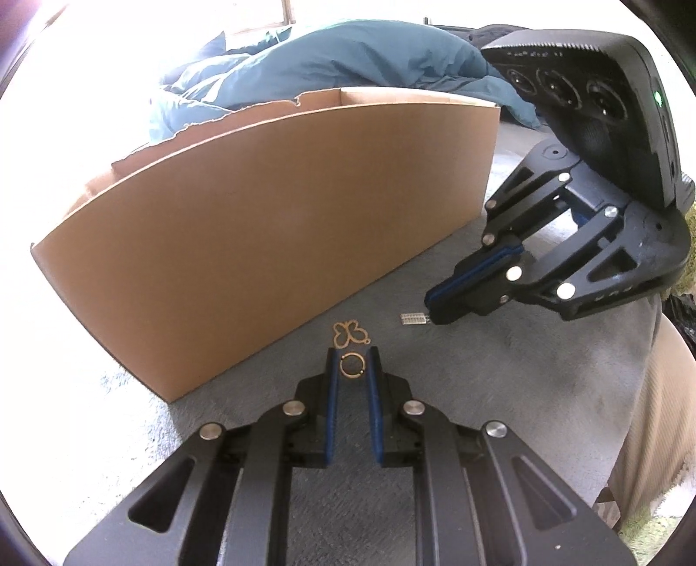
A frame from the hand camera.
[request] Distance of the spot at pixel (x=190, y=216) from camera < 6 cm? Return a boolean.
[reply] false
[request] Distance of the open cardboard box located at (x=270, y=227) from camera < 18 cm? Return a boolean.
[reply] true
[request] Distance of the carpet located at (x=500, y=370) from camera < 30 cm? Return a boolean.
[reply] true
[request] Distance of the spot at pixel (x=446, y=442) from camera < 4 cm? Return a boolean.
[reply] false
